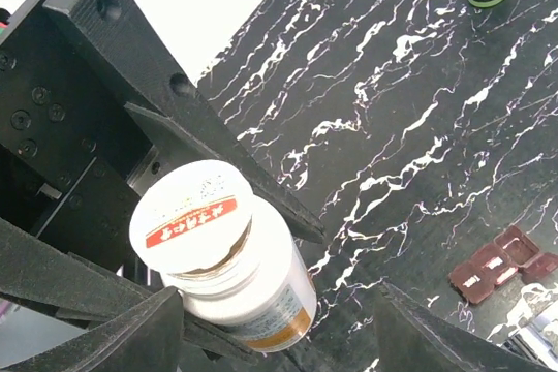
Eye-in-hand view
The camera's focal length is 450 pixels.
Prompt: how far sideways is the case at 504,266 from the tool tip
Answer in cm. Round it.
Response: 23 cm to the right

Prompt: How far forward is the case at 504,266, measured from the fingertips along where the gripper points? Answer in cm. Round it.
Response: 18 cm

